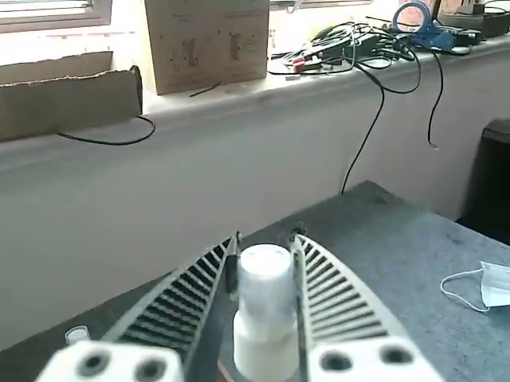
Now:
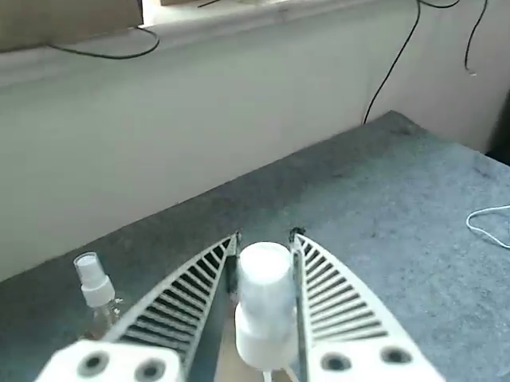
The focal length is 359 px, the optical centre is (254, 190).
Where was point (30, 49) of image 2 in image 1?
[39, 136]
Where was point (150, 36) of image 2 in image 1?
[147, 123]
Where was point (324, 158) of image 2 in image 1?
[306, 226]
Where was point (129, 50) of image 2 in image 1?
[128, 136]
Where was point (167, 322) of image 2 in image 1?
on the gripper
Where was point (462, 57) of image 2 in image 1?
[425, 133]
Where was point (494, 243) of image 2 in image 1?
[467, 307]
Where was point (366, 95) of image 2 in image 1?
[341, 167]
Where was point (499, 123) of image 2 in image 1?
[468, 190]
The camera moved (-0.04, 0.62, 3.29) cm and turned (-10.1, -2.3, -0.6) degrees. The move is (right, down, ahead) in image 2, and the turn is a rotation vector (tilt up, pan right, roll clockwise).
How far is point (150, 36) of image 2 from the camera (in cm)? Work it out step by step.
Same point in image 1: (147, 123)
Lens distortion: small
With the camera's turn undone = (147, 123) rotated by (10.1, 2.3, 0.6) degrees = (159, 55)
Disparity in y = 55 - 36 = 19 px
Pixels from centre = 55 - 190 = -135 px
Depth = (focal length * move down - pixels from centre * move ahead) / disparity = (359 * 0.62 - (-135) * 3.29) / 19 = (222.58 - (-444.15)) / 19 = 666.73 / 19 = 35.1 cm
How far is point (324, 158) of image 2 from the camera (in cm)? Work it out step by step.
Same point in image 1: (306, 226)
Lens distortion: small
With the camera's turn undone = (306, 226) rotated by (10.1, 2.3, 0.6) degrees = (321, 163)
Disparity in y = 163 - 158 = 5 px, too small to triangulate
Depth by eye ~ 62.5 cm
